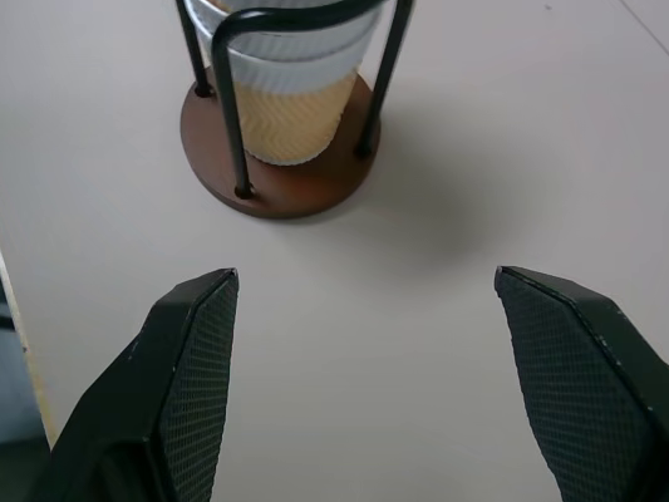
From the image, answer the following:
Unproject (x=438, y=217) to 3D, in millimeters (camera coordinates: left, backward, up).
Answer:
(-54, -261, 17)

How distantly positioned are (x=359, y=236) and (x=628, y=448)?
192 millimetres

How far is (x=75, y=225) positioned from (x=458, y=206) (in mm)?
195

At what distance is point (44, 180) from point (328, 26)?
180mm

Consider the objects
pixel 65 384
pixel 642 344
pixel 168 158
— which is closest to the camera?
pixel 642 344

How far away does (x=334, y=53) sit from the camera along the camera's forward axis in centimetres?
16.4

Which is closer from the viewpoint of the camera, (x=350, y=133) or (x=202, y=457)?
(x=202, y=457)

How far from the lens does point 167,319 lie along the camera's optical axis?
74 millimetres

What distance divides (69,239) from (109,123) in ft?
0.219

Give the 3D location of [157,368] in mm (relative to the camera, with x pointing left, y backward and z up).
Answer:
(23, -65, -16)

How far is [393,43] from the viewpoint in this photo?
17.6 cm

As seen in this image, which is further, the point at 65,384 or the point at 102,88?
the point at 102,88

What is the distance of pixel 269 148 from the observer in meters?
0.225

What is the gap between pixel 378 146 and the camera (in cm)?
27.0

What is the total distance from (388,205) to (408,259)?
0.100 ft

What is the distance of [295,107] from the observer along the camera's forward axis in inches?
7.54

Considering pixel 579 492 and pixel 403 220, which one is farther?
pixel 403 220

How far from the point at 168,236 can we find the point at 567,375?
0.204 metres

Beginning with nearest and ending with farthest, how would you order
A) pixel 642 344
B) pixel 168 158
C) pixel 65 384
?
pixel 642 344, pixel 65 384, pixel 168 158

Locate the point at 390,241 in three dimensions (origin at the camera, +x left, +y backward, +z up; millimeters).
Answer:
(-29, -254, 5)

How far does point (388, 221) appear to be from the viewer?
10.11 inches

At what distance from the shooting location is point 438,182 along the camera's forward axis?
267mm

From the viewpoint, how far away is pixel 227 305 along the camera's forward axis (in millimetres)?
96
